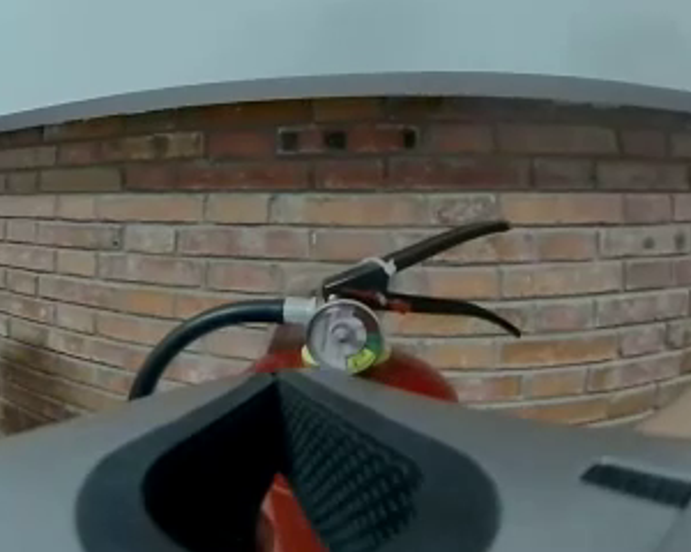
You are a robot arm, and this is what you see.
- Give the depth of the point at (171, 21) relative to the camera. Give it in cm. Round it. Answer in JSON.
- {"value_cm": 37}
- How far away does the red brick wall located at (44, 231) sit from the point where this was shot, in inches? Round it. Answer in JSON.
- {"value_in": 23}
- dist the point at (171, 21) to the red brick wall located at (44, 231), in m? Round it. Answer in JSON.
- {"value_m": 0.53}
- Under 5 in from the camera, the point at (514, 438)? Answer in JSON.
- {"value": true}
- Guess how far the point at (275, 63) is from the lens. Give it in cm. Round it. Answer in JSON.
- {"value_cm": 38}
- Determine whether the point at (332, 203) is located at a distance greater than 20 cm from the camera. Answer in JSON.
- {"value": true}
